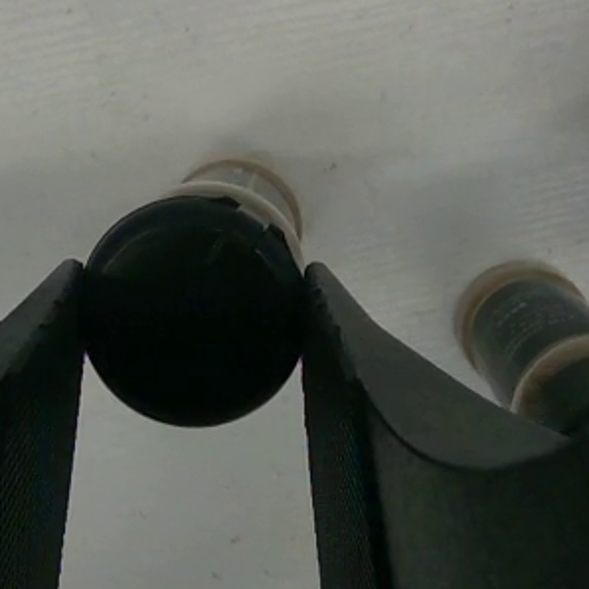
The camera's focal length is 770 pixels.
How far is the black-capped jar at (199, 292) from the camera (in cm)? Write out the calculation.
True size: about 3.8 cm
Endpoints: (84, 292), (301, 292)
Apparent size = 301 - 84 = 217 px
Depth = focal length * true size / apparent size = 770 * 3.8 / 217 = 13.5 cm
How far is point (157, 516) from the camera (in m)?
0.27
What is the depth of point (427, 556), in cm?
6.5
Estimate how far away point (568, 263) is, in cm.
24.1
